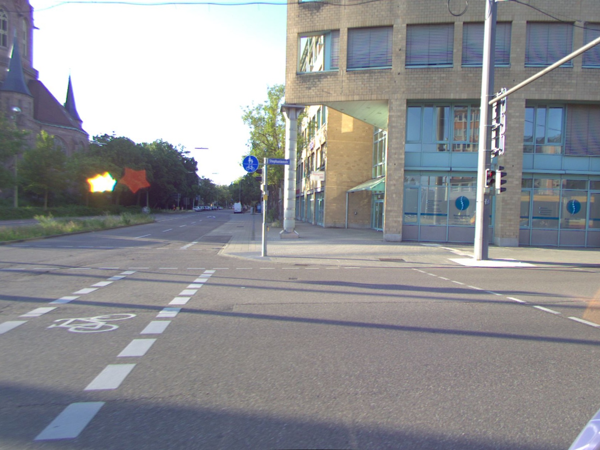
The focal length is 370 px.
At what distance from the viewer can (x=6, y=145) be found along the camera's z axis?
38794mm

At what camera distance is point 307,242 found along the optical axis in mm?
17561

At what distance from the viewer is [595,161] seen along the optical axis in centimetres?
1757

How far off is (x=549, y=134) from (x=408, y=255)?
1045 centimetres

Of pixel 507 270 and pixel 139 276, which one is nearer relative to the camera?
pixel 139 276

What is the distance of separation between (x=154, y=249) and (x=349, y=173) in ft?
60.8

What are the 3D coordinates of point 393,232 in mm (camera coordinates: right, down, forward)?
(4618, 342, 18233)

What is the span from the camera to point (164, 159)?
7149 centimetres

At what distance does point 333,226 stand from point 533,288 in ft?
71.7

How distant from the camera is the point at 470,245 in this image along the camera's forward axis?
54.1 ft

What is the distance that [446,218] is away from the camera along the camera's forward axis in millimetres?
18427

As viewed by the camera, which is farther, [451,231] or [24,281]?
[451,231]

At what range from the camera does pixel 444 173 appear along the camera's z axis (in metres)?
18.3

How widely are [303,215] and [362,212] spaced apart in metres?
16.7

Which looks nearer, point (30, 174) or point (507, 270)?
point (507, 270)

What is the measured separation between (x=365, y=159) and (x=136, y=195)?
215ft

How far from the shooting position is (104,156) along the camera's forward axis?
59.4 m

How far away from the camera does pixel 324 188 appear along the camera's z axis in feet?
98.7

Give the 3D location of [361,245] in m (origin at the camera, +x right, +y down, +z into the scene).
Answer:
(2.69, 0.86, 16.05)

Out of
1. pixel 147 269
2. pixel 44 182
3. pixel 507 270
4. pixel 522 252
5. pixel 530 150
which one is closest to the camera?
pixel 147 269

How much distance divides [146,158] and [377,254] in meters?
61.6

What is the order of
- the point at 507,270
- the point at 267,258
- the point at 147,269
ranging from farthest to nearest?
the point at 267,258 > the point at 507,270 > the point at 147,269

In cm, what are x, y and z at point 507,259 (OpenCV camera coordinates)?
(749, 120, 1315)
